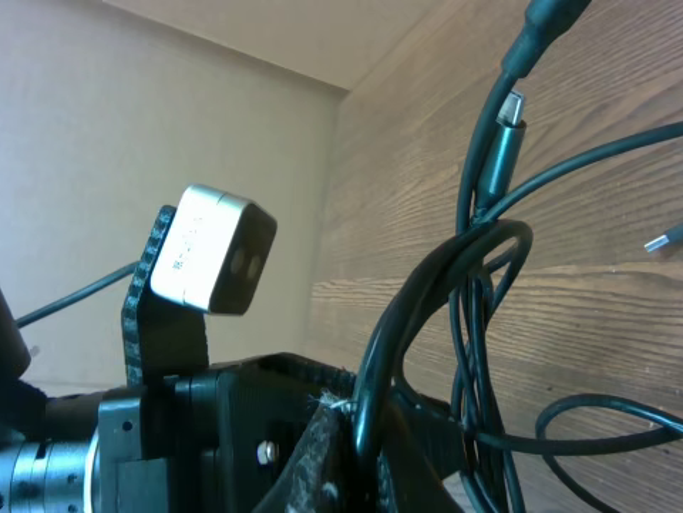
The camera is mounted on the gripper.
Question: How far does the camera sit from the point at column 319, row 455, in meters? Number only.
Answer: 0.069

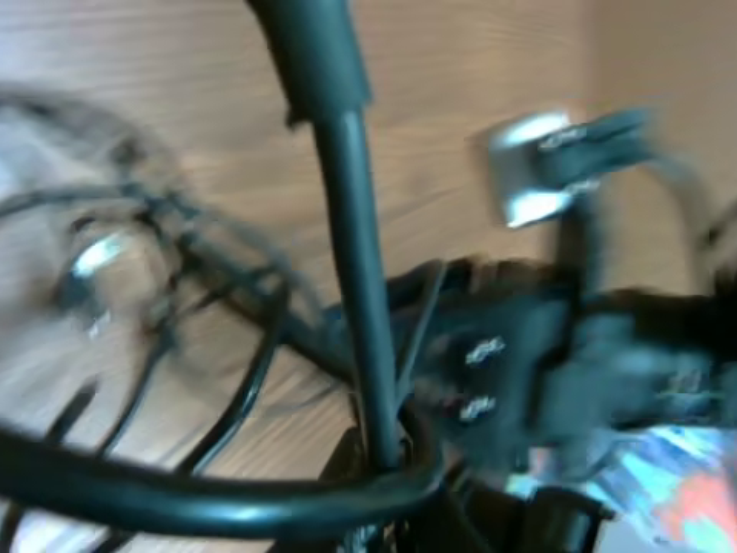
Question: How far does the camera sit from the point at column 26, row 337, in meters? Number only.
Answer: 0.250

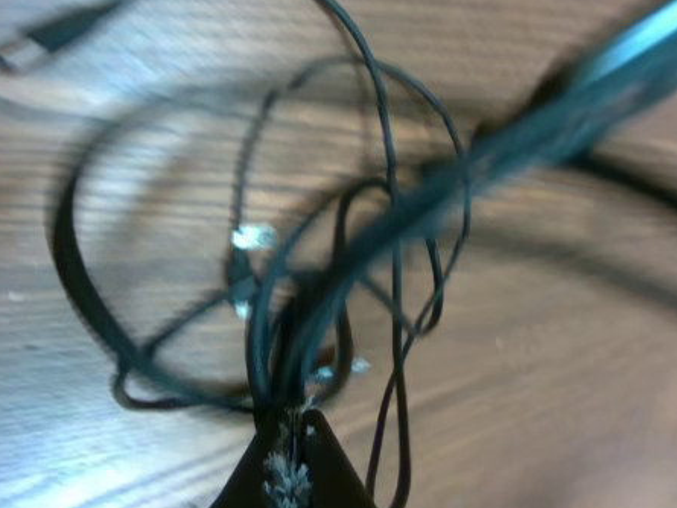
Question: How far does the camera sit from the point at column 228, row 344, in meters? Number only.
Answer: 0.237

